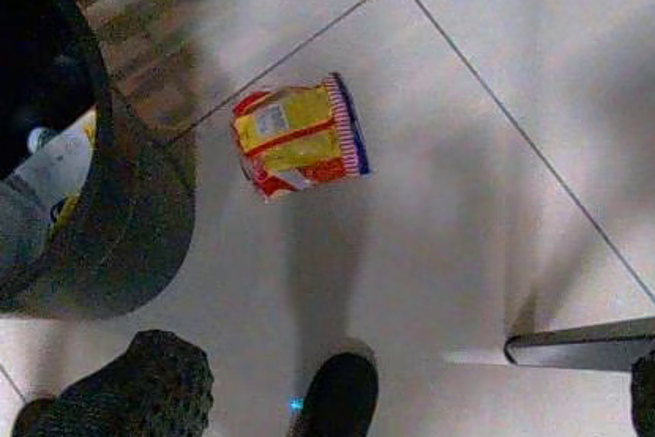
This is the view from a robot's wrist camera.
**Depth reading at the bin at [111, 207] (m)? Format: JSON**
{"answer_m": 0.413}

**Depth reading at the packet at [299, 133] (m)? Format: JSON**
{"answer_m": 0.587}

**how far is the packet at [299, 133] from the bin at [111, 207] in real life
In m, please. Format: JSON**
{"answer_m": 0.222}

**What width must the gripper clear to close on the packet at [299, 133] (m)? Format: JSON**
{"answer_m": 0.113}

